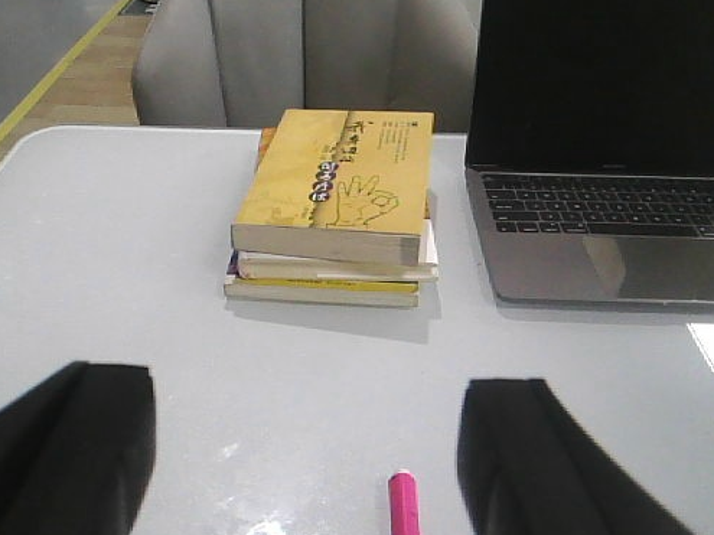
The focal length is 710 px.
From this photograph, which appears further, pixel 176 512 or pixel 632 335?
pixel 632 335

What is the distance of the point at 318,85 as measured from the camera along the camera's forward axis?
1044mm

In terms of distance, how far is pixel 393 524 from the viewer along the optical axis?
39.5 centimetres

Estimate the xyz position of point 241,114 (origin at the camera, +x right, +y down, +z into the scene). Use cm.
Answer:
(-16.8, -22.3, 101.9)

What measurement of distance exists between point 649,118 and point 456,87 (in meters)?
0.30

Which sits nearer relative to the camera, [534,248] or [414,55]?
[534,248]

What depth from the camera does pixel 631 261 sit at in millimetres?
600

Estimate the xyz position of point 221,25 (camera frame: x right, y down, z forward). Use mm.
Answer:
(-187, -334, 966)

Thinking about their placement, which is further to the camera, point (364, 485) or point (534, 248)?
point (534, 248)

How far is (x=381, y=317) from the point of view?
1.793 feet

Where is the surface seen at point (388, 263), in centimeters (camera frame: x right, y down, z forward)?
(2.4, -0.3, 54.0)

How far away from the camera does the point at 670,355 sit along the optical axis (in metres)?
0.53

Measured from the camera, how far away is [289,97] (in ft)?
3.40

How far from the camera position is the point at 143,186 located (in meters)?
0.69

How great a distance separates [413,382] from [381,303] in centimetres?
8.1

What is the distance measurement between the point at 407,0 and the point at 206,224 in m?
0.51

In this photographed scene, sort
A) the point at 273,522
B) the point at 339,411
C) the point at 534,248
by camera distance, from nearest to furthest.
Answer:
1. the point at 273,522
2. the point at 339,411
3. the point at 534,248

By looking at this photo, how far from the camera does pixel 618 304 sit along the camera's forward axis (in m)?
0.56

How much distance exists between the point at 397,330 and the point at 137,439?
0.44 metres

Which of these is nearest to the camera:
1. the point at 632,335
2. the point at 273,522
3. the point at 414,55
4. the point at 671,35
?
the point at 273,522

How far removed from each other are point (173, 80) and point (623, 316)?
2.098 ft

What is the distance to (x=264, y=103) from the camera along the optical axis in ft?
3.36

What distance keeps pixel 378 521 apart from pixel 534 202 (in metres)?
0.37
